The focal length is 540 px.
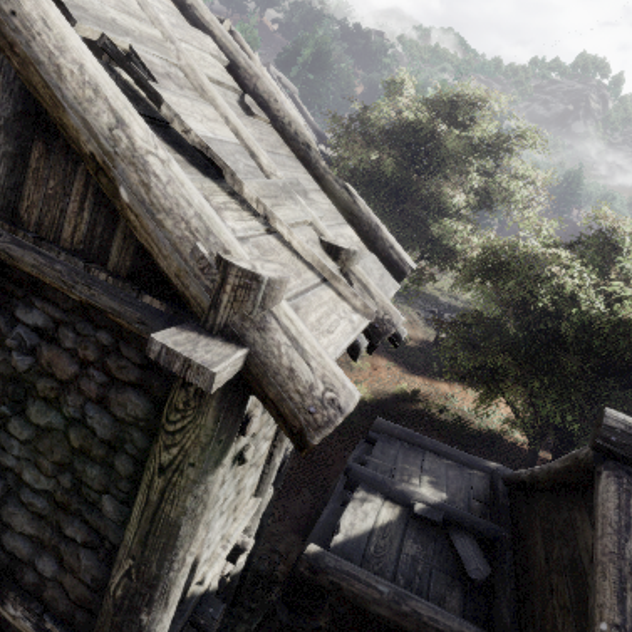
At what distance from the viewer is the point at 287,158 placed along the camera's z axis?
24.4ft

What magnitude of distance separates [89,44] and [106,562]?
1322 cm

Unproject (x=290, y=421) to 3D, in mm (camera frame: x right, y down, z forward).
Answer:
(-180, 672, 3589)

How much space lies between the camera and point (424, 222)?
18539 millimetres

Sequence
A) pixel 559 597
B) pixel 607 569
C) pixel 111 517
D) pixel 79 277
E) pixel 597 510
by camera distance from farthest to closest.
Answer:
1. pixel 559 597
2. pixel 597 510
3. pixel 607 569
4. pixel 111 517
5. pixel 79 277

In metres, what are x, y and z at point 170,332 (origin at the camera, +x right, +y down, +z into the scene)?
(-0.93, 0.10, 3.35)

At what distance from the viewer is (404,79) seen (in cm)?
1962

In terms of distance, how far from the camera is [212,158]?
444cm

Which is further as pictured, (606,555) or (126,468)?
(606,555)

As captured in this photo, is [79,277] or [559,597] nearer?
[79,277]

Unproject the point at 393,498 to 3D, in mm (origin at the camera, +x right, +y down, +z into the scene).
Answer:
(1122, 2731, 8683)

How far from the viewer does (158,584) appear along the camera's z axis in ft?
13.3

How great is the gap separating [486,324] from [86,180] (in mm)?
12961

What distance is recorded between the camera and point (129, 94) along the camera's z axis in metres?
4.20

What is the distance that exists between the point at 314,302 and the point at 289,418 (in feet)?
4.47

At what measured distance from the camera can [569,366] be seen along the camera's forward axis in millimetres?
11321

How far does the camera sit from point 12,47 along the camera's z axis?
3.70m

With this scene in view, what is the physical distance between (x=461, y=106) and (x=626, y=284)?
8.29 metres

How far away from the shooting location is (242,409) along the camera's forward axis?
3862mm

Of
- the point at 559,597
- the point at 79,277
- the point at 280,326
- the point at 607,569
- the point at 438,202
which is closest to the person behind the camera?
the point at 280,326

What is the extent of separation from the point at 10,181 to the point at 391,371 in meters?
16.4

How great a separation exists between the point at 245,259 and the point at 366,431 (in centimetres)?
1293
